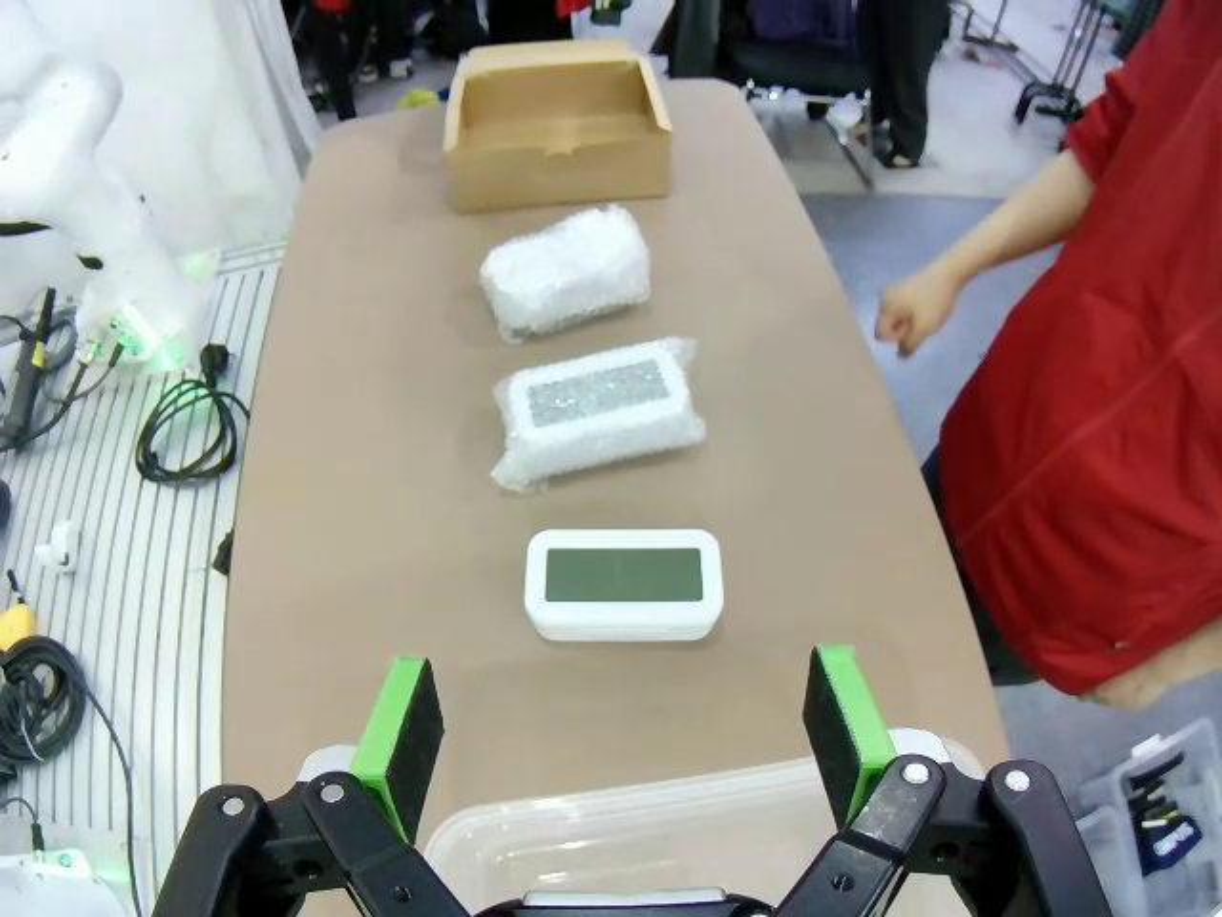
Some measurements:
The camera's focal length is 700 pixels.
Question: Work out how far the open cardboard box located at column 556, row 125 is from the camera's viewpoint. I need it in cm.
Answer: That's 82.3 centimeters.

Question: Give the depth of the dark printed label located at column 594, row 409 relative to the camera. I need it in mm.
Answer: It's about 535 millimeters away.

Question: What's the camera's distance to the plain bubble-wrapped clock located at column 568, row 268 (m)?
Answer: Roughly 0.606 meters from the viewpoint.

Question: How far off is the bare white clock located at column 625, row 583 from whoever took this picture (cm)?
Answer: Around 47.3 centimeters.

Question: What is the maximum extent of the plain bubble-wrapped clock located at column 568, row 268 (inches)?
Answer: 6.0 inches.

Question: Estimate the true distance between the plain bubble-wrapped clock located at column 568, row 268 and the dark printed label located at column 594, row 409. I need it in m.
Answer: It's about 0.155 meters.

